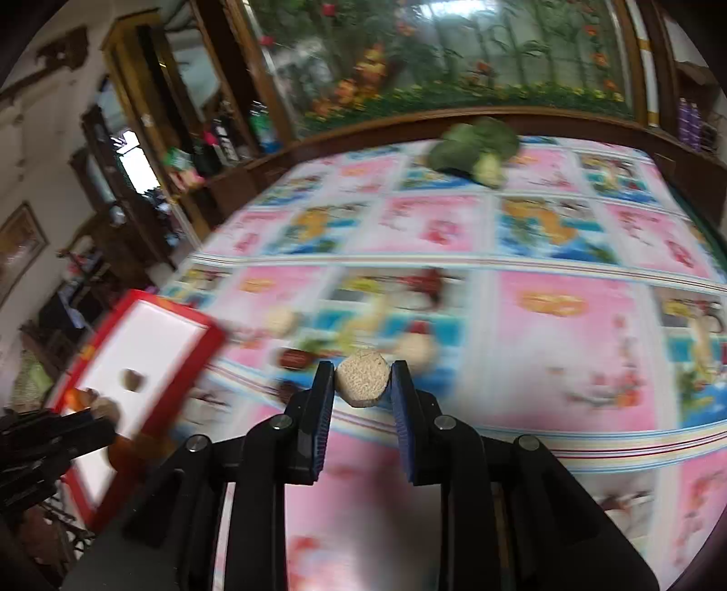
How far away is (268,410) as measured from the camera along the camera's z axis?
0.179 meters

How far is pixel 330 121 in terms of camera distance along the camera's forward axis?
1.192 metres

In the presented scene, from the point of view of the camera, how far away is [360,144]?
1.180 meters

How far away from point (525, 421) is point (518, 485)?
89 millimetres

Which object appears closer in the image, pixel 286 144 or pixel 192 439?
pixel 192 439

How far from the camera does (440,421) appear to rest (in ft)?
0.257

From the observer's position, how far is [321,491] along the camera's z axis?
5.08 inches

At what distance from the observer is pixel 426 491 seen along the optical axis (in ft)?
0.379

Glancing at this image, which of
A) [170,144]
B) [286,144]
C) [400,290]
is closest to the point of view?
[400,290]

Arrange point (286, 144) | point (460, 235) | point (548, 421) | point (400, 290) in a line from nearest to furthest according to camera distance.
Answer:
1. point (548, 421)
2. point (400, 290)
3. point (460, 235)
4. point (286, 144)

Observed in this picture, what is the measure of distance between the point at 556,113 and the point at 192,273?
1.314 metres

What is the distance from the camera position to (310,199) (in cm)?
45.2

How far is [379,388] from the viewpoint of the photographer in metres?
0.113

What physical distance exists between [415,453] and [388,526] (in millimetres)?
79

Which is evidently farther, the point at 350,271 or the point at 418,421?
the point at 350,271

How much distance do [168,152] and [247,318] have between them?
209.6cm

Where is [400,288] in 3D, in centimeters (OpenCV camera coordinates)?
(3.3, -1.0, 22.9)

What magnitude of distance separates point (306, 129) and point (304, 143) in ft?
0.345

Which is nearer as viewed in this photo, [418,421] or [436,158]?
[418,421]

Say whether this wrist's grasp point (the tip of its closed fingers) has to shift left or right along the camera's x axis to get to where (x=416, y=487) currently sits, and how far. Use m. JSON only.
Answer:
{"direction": "right", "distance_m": 0.028}

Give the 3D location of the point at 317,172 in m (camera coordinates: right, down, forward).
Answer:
(-0.090, -0.273, 0.549)

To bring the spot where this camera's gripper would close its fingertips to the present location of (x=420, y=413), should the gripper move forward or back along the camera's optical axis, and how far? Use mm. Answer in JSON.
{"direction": "back", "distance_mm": 45}

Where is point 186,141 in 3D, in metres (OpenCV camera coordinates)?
(-1.343, -1.228, 1.604)

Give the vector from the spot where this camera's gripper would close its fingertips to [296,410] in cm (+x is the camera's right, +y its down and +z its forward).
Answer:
(-2.3, 0.1, -4.2)

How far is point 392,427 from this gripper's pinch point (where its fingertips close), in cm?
4.4

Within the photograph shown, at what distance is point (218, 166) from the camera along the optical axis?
148.9 centimetres

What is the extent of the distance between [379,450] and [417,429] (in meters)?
0.077
